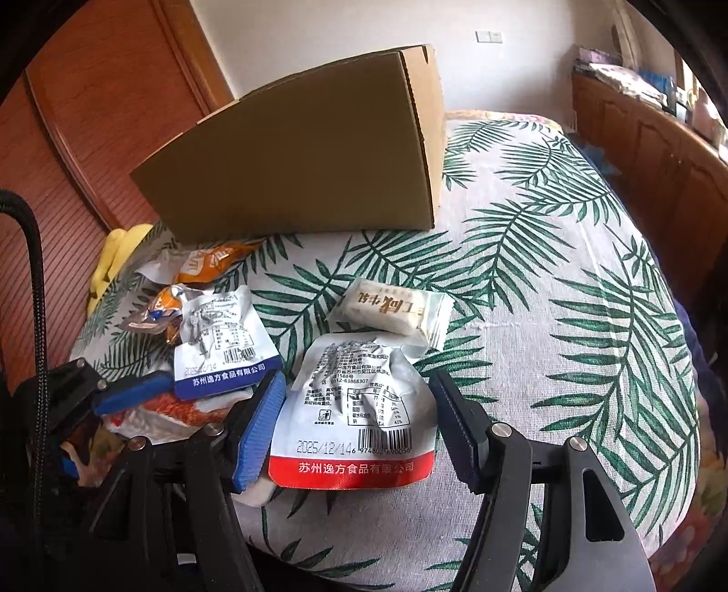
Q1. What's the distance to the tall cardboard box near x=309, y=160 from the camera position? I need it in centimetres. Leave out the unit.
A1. 16

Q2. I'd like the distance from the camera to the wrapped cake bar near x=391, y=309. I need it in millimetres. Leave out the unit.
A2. 138

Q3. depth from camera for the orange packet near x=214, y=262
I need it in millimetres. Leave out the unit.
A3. 208

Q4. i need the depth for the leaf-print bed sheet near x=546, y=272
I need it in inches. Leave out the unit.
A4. 5

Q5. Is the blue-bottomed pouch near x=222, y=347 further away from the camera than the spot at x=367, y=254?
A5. No.

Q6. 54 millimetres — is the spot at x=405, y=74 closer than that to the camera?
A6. No.

